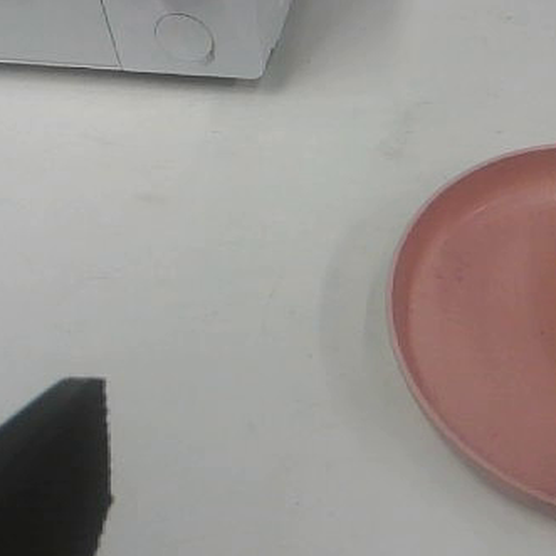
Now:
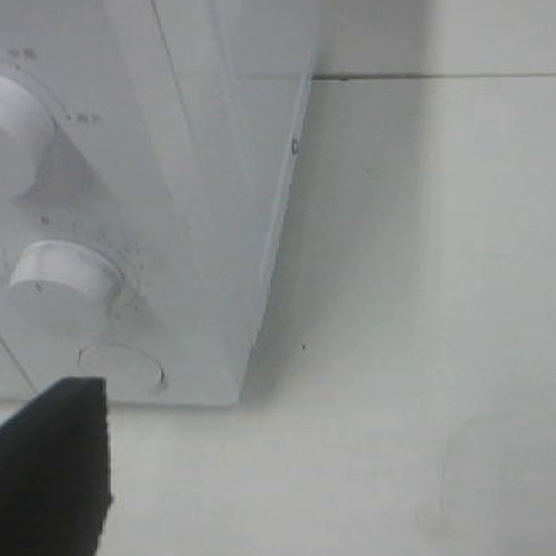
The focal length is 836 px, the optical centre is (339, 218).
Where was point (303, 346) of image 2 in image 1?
[307, 61]
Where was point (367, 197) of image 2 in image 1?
out of view
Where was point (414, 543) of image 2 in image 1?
[376, 161]
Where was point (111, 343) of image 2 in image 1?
[180, 13]
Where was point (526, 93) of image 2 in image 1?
out of view
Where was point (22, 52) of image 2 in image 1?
out of view
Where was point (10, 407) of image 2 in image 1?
[97, 85]
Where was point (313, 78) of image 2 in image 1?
out of view
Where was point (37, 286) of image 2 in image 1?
out of view
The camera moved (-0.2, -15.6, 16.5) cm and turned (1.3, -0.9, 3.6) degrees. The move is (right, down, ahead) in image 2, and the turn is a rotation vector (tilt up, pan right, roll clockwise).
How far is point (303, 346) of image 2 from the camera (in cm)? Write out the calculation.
In image 1: (307, 61)
Lens distortion: small
With the camera's turn undone = (307, 61) rotated by (-1.3, 0.9, -3.6) degrees = (311, 83)
Disparity in y = 83 − 346 = -263 px
Pixels from centre = 83 − 218 = -135 px
Depth = (focal length × move down − pixels from centre × move ahead) / disparity = (836 × (-15.6) − (-135) × 16.5) / (-263) = (-13041.6 − (-2227.5)) / (-263) = -10814.1 / (-263) = 41.1 cm
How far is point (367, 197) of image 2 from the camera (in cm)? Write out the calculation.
In image 1: out of view, so can't triangulate
Depth by eye ≈ 47.7 cm
